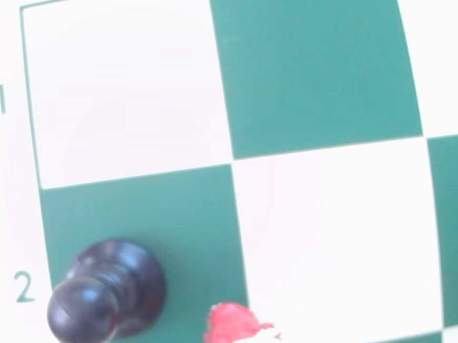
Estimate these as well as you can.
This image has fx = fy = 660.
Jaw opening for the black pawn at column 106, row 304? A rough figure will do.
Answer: 2 cm
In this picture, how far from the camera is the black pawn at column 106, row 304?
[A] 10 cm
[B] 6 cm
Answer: [A]
